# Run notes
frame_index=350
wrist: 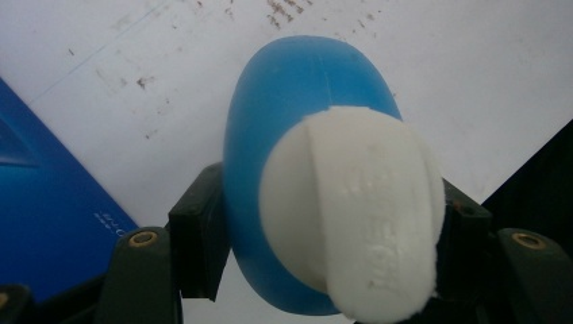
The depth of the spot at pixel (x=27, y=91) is 8.7 inches.
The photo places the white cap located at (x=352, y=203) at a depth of 1.4 inches.
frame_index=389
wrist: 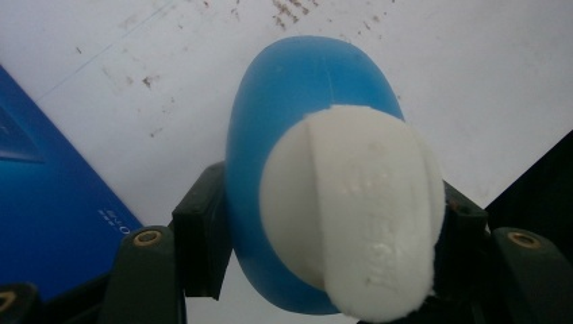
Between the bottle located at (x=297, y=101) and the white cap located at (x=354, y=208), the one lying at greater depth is the bottle.
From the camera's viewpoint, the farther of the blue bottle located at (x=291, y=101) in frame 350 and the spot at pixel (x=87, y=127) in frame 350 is the spot at pixel (x=87, y=127) in frame 350.
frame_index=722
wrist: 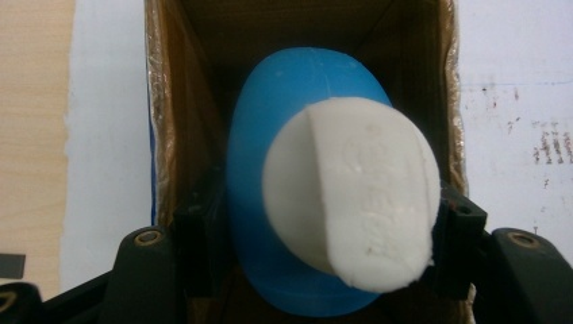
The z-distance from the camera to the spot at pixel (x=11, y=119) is 10.2 inches.
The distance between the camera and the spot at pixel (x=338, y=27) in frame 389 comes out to 9.6 inches.
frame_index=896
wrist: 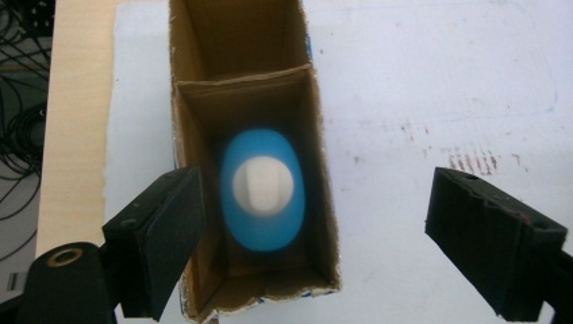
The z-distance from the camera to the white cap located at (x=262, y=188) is 6.7 inches.
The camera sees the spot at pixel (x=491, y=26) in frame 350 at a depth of 10.1 inches.
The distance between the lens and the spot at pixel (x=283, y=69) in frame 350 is 3.0 inches.
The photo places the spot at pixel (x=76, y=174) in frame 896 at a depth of 14.2 inches.
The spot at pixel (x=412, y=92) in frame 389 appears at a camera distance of 9.8 inches.
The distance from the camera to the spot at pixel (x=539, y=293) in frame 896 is 2.6 inches.
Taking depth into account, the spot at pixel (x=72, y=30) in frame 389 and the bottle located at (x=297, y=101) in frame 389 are 10.0 inches apart.
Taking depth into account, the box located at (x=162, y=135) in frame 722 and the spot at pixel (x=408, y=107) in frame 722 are 3.7 inches apart.
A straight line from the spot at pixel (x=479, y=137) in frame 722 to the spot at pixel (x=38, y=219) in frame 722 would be 15.7 inches long.
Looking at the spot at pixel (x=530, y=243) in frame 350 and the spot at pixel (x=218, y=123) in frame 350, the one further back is the spot at pixel (x=218, y=123) in frame 350.
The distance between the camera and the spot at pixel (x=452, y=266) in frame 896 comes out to 13.6 inches.
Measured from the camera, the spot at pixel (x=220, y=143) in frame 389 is 9.2 inches away.
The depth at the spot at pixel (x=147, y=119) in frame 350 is 9.0 inches.
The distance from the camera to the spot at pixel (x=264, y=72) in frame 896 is 14.9 inches.
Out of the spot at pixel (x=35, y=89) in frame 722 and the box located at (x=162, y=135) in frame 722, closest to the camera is the box located at (x=162, y=135) in frame 722.
